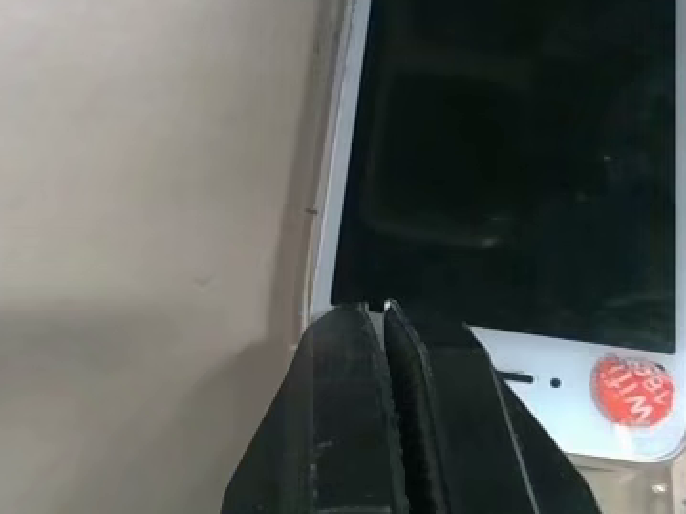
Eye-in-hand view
**Question:** Looking at the picture, what's the actual width of the small red sticker? (in mm) No need to be exact. Just the number.
**Answer:** 11

